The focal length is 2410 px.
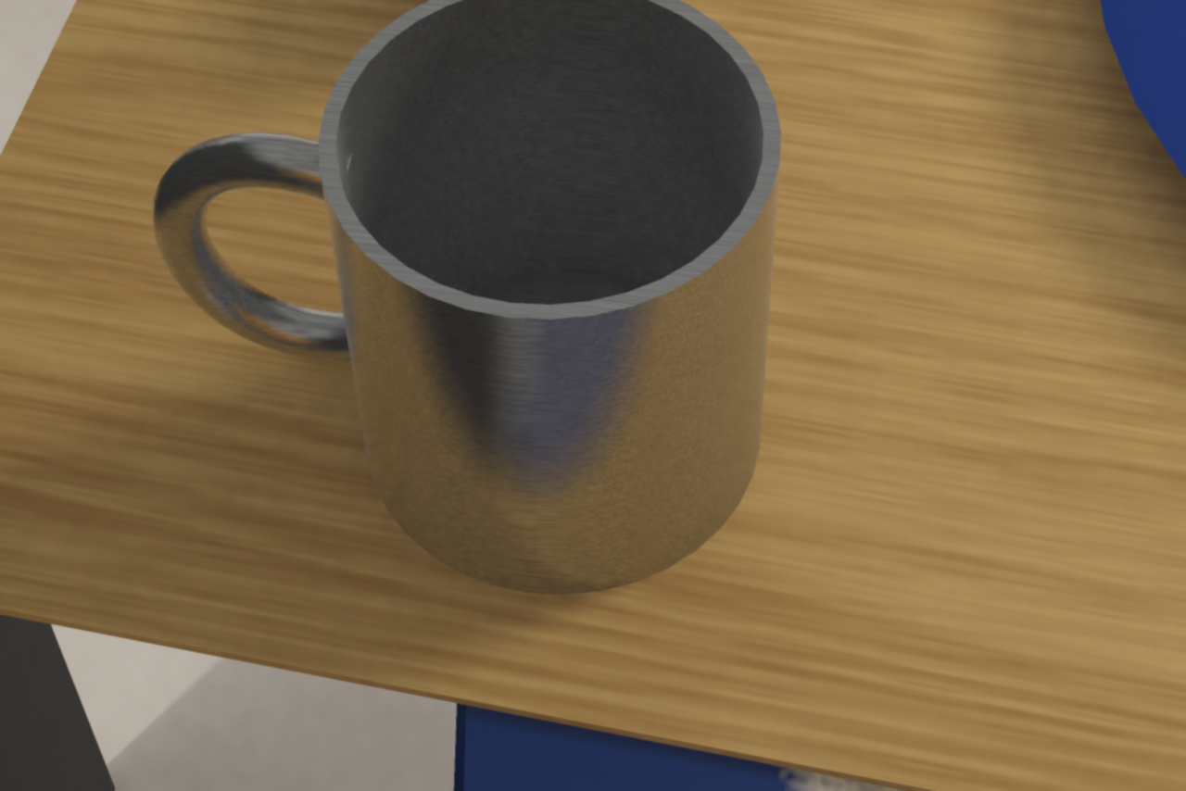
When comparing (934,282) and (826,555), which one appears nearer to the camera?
(826,555)

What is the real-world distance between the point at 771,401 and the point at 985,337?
1.86 inches

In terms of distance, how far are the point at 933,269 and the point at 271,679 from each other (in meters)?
1.025

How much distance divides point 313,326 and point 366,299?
5.8 cm

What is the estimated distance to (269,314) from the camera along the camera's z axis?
0.464 meters

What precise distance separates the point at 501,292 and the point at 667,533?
0.240 feet

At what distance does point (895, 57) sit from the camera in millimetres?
539

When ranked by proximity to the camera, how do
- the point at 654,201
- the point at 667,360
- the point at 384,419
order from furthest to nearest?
1. the point at 654,201
2. the point at 384,419
3. the point at 667,360

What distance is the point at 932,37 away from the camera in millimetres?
543

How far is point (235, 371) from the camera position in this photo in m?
0.491

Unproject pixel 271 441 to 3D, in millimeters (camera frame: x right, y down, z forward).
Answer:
(-64, 9, 481)

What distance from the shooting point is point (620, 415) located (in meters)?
0.414

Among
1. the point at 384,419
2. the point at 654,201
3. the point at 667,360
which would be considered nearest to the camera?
the point at 667,360

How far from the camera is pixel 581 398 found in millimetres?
407

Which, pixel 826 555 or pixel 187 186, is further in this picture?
pixel 826 555

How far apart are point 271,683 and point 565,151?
3.423ft

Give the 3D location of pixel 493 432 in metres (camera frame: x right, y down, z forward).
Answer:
(-0.017, 0.006, 0.417)

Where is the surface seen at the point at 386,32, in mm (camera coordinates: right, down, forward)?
(-37, -64, 427)

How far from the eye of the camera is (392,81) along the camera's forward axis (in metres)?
0.433

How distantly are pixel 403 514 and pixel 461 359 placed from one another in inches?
2.64

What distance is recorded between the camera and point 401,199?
0.458 metres

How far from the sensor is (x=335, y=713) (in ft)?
4.783
